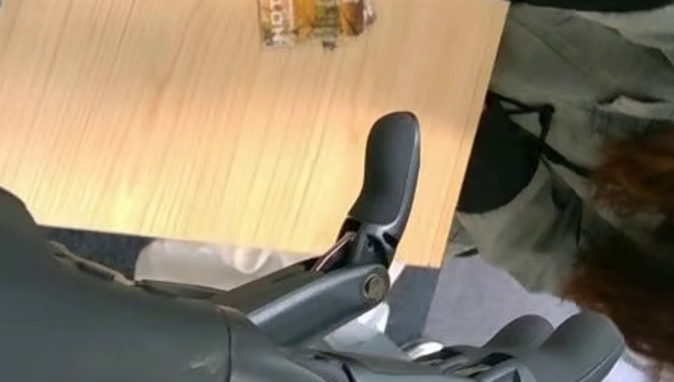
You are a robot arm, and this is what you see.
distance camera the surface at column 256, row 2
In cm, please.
43 cm from the camera.
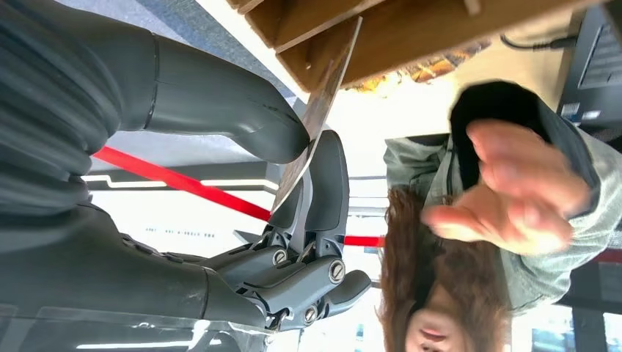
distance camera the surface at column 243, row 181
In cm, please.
287 cm from the camera.
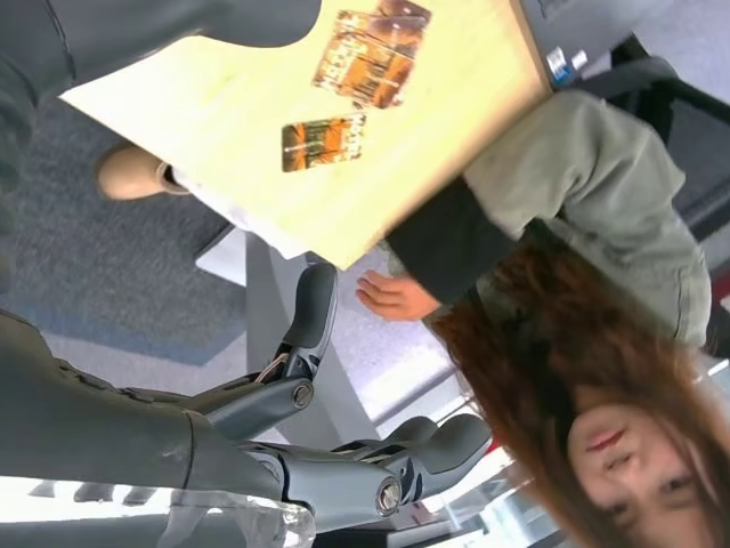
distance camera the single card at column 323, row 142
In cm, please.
47 cm from the camera.
